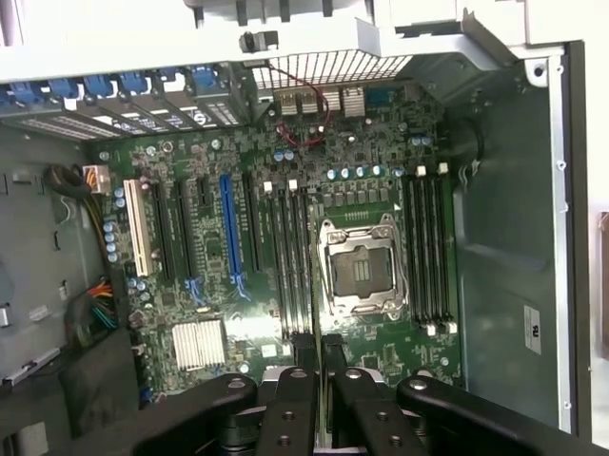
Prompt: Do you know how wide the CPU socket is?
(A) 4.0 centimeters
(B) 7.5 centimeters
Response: (B)

